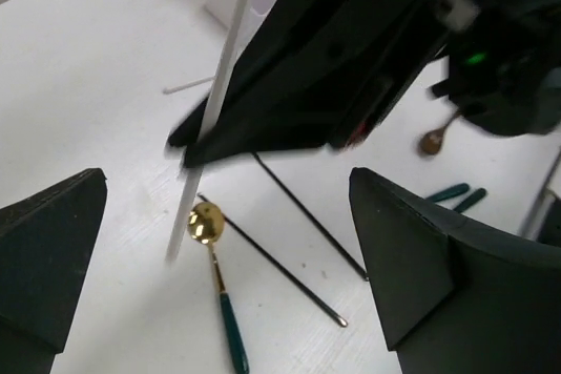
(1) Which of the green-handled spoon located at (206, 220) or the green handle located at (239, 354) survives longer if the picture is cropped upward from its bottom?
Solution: the green-handled spoon
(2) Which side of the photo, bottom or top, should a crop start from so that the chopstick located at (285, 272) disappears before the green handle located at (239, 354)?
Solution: top
